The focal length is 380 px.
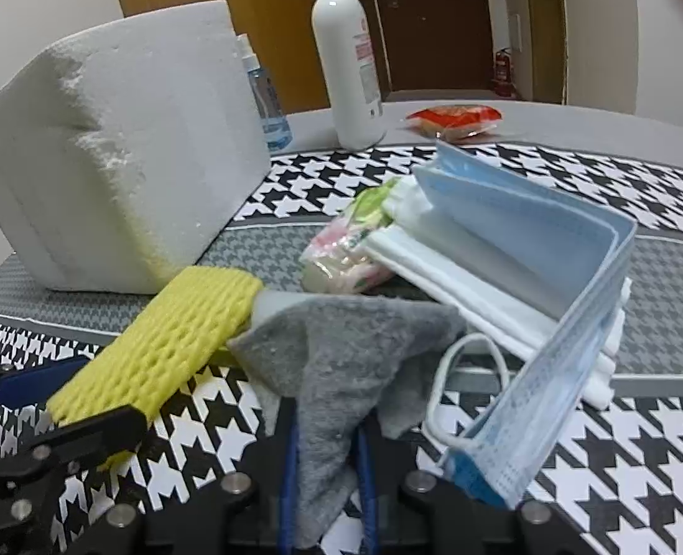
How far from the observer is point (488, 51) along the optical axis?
9.617ft

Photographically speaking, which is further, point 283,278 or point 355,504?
point 283,278

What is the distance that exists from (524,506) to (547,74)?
282.9 cm

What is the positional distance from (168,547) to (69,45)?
0.198 m

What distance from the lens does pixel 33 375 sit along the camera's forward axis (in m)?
0.133

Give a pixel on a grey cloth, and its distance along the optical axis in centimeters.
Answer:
(331,379), 9.4 centimeters

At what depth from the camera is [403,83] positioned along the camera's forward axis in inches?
132.89

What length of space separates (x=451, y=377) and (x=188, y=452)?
4.21 inches

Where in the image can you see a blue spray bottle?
(267, 106)

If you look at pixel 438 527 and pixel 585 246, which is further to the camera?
pixel 585 246

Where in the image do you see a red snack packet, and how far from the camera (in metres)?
(452, 117), 0.302 metres

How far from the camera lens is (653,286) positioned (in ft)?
0.487

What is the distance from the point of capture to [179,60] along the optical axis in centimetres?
19.5

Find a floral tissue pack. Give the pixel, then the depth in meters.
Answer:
(346,254), 0.165 meters

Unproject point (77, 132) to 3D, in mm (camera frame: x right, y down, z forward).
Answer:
(-127, -75, 144)

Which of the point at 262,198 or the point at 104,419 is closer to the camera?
the point at 104,419

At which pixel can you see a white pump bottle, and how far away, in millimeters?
[346,56], 272 millimeters

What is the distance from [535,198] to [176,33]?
0.731 ft

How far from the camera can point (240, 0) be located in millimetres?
1069

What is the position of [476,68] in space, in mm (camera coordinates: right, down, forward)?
(1283, -2004, 3080)

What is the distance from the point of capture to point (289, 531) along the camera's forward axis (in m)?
0.065

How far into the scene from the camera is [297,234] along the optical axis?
0.235 m
